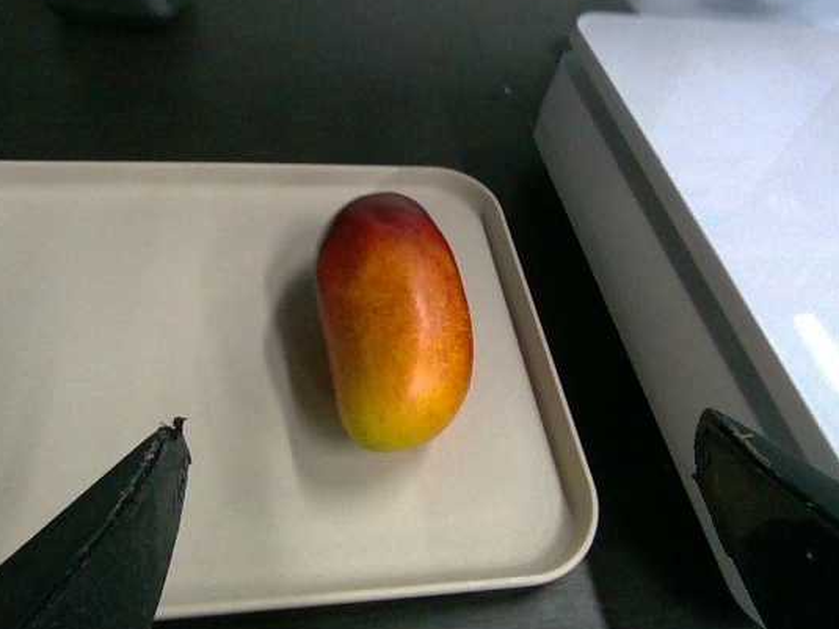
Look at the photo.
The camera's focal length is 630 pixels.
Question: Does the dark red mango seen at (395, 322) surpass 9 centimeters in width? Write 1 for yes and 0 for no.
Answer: 0

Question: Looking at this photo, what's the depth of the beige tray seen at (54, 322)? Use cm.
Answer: It's about 27.6 centimeters away.

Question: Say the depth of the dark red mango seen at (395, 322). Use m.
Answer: Estimated at 0.225 meters.

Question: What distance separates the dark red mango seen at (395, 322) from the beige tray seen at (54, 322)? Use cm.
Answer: approx 15.7 centimeters

